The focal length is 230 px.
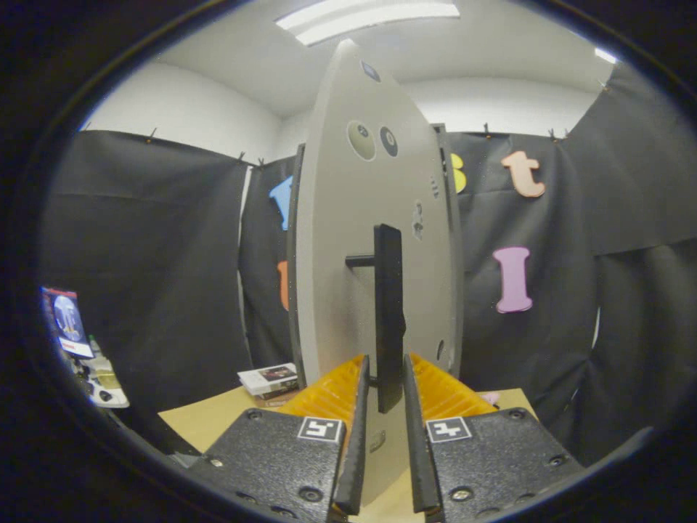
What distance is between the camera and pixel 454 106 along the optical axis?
3.631 ft

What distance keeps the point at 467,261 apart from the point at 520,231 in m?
0.287

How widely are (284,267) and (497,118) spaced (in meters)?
1.635

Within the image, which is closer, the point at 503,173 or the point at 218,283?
the point at 503,173

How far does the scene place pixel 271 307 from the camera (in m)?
1.144

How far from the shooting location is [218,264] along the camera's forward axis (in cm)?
113.5

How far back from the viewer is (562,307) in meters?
0.649

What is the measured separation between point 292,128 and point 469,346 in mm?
2106

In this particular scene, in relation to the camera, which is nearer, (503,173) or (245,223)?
(503,173)

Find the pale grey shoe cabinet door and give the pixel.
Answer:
(339, 277)

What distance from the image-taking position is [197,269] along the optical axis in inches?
40.92

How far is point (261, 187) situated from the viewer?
1234 millimetres

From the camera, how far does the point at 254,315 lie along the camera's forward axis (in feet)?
3.914

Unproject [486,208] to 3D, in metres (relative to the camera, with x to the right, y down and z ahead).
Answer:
(0.581, -0.268, 0.847)

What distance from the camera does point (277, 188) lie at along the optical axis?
3.918 ft

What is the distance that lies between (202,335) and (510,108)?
2.435m

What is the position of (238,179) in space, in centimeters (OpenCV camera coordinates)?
(-68.6, -55.8, 122.3)
